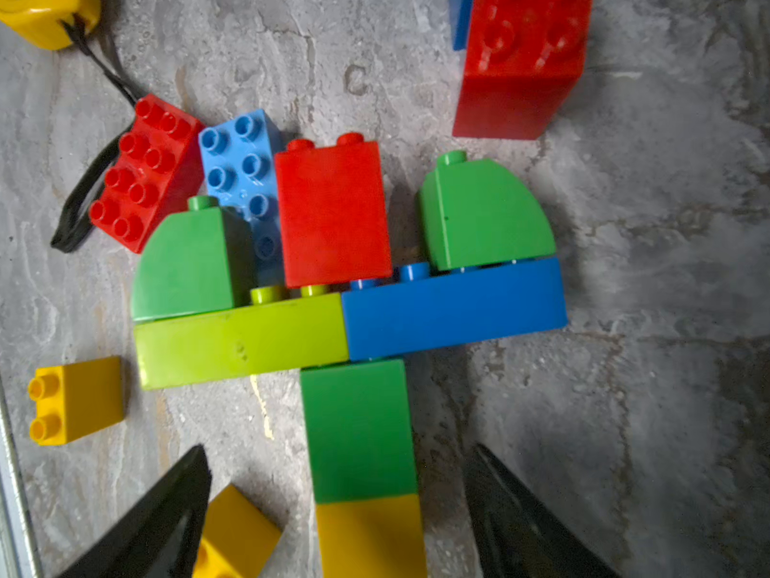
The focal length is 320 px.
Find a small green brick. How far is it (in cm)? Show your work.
Location: (357, 412)
Endpoints: (351, 365), (366, 498)
Size in pixels = √((366 − 351)² + (498 − 365)²) = 134 px
Physical size ≈ 3.9 cm
Distance from the camera = focal length × physical size ÷ size in pixels = 320 × 3.9 ÷ 134 = 9.3 cm
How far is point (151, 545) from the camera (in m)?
0.068
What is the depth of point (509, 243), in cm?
9.5
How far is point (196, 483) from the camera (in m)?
0.089
